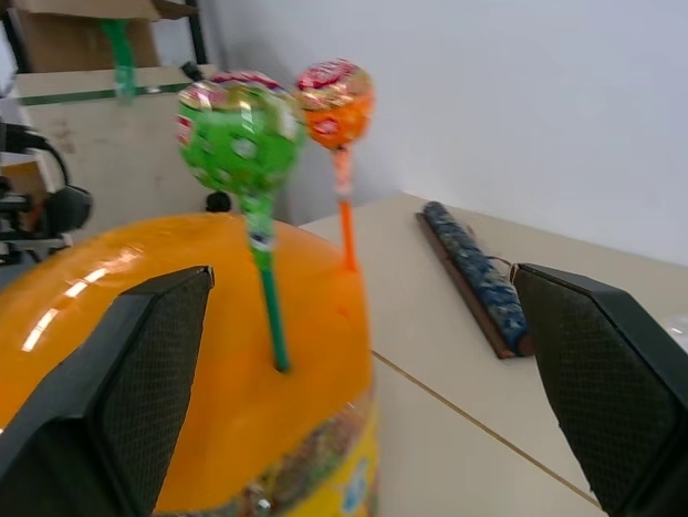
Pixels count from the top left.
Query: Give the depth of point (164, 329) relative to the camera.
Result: 75 millimeters
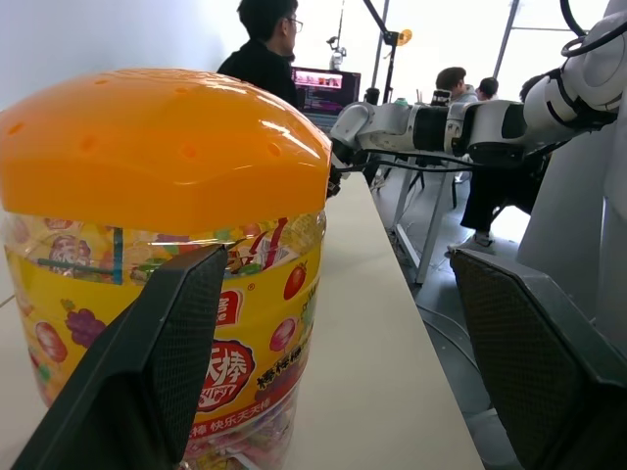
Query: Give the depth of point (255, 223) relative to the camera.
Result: 128 millimeters
